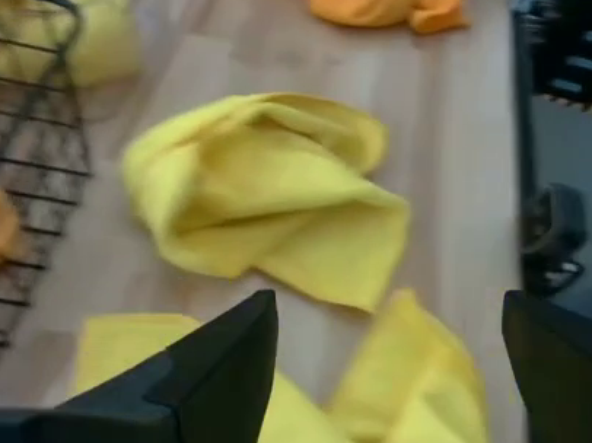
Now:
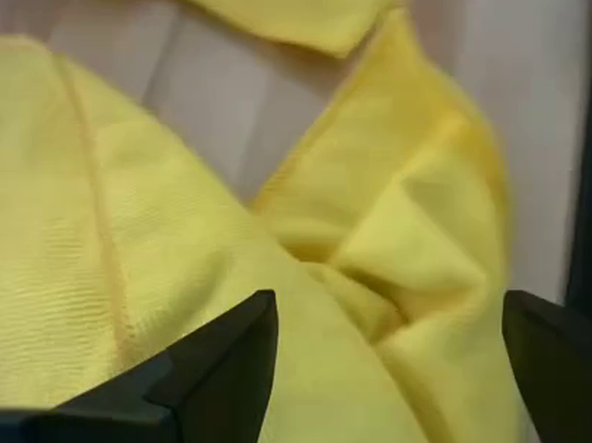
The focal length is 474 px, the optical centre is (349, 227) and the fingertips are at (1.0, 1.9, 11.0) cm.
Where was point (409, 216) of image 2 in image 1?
[426, 417]
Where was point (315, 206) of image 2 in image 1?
[367, 410]
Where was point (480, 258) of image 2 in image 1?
out of view
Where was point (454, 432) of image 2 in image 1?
out of view
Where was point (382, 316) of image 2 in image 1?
out of view
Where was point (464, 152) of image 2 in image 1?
[452, 370]
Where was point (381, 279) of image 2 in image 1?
out of view
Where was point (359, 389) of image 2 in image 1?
out of view
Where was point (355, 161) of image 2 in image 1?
[386, 379]
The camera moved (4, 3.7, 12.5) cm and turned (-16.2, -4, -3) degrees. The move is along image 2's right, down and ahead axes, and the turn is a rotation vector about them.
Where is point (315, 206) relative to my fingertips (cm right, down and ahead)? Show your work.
Match in image 1: (367, 410)
Lens distortion: small
Corrected for the turn = (367, 410) rotated by (16.2, 4, 3) degrees = (393, 270)
Shift in x = 393 − 315 = 78 px
Pixels from centre = 393 − 349 = 44 px
Depth = (focal length × move right − pixels from centre × move ahead) ÷ shift = (474 × 4 − 44 × 12.5) ÷ 78 = (1896 − 550) ÷ 78 = 1346 ÷ 78 = 17.3 cm
Right of the camera = (x − centre x) × depth ÷ focal length = (315 − 349) × 17.3 ÷ 474 = -1.2 cm
Down from the camera = (y − centre y) × depth ÷ focal length = (206 − 227) × 17.3 ÷ 474 = -0.8 cm
From the fingertips = (right, down, depth) − fingertips = (-1.2, -0.8, 17.3) − (1.0, 1.9, 11.0) = (-2.2, -2.7, 6.3) cm
Would closing now pinch that exact spot? no
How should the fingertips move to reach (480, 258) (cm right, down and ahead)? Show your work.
Match in image 1: out of view, so can't triangulate
Depth by eye ≈ 15.8 cm
Right of the camera = (x − centre x) × depth ÷ focal length = (480 − 349) × 15.8 ÷ 474 = 4.4 cm
Down from the camera = (y − centre y) × depth ÷ focal length = (258 − 227) × 15.8 ÷ 474 = 1.0 cm
From the fingertips = (right, down, depth) − fingertips = (4.4, 1.0, 15.8) − (1.0, 1.9, 11.0) = (3.4, -0.9, 4.8) cm
Would closing now pinch that exact spot? no
